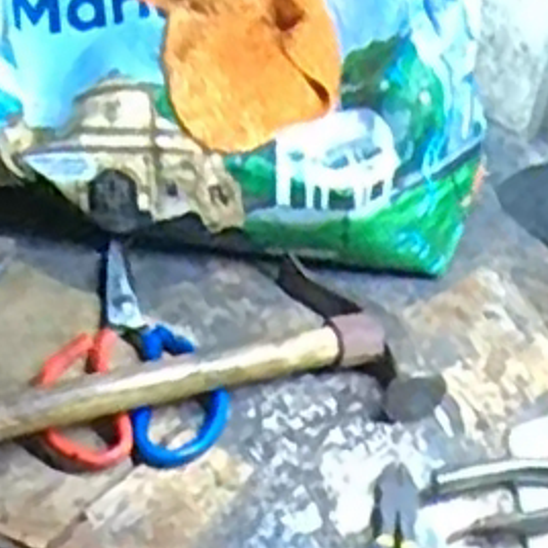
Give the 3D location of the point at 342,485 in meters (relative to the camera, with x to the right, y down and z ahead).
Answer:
(0.038, 0.118, 0.645)

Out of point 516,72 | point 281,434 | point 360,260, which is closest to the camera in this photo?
point 281,434

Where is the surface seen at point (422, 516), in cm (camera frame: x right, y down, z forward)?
(8.0, 13.1, 62.8)

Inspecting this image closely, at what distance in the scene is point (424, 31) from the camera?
2.333 feet

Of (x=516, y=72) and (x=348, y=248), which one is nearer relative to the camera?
(x=348, y=248)

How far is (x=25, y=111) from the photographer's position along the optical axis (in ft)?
2.33

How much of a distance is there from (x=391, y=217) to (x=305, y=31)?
0.436 ft

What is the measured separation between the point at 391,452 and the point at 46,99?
0.971ft

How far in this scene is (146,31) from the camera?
2.447ft

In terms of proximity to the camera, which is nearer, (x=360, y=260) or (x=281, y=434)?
(x=281, y=434)

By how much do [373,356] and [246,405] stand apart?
0.08m

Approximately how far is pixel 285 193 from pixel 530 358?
0.19 metres

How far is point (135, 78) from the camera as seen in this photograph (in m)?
0.72

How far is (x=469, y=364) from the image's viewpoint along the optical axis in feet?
2.37

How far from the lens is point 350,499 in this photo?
637 mm

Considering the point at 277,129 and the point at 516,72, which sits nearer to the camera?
the point at 277,129

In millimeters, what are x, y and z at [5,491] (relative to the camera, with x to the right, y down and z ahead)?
(-142, 115, 617)

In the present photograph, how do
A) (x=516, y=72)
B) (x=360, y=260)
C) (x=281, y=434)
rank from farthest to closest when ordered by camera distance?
(x=516, y=72)
(x=360, y=260)
(x=281, y=434)

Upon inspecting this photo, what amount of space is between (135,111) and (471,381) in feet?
0.86

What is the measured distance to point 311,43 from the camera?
2.469 ft

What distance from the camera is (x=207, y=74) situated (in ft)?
2.41

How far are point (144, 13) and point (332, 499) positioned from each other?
0.33 metres

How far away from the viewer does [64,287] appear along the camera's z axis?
2.391 ft
